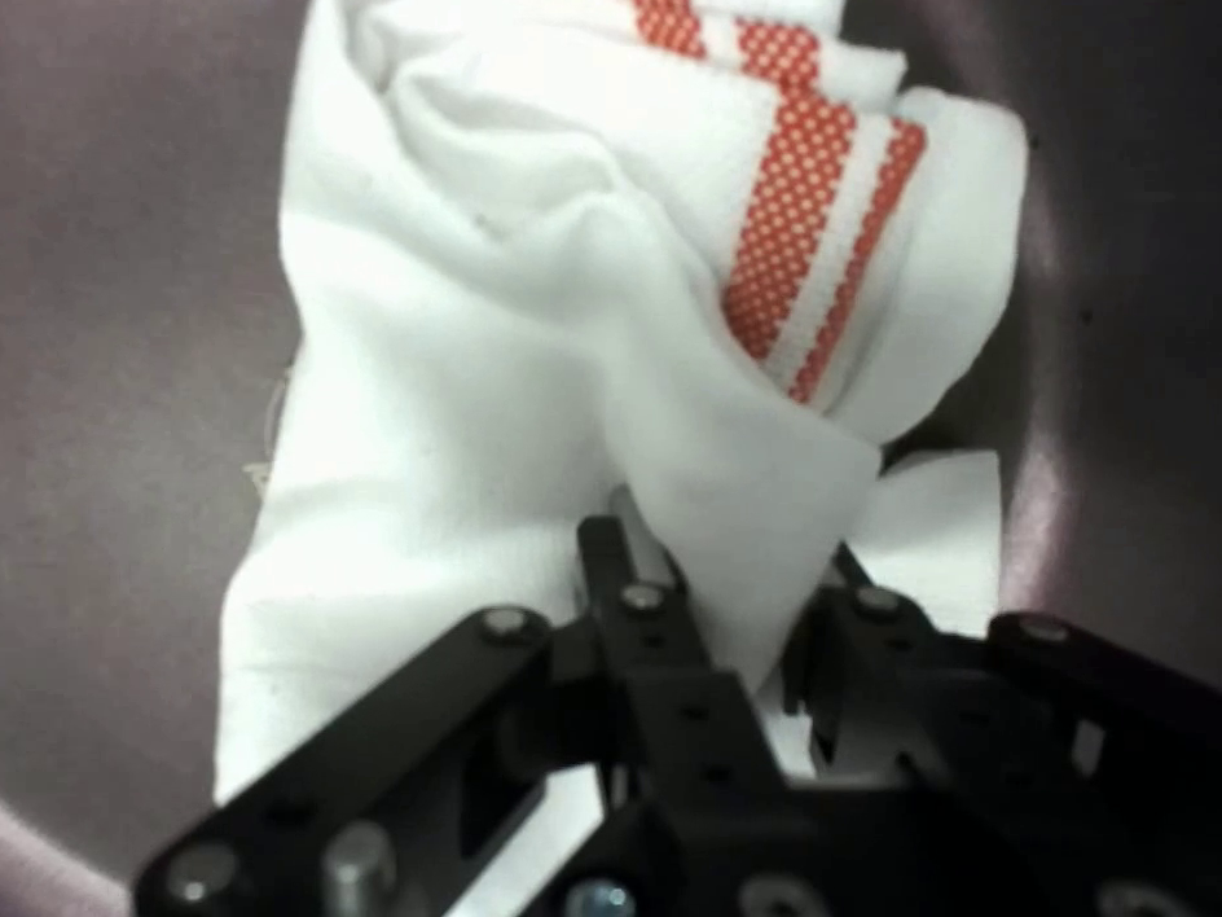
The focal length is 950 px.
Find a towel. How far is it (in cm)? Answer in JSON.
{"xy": [646, 238], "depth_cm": 13.5}
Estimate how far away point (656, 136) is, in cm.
14.1
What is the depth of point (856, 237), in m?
0.143
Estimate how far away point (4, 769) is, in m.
0.201
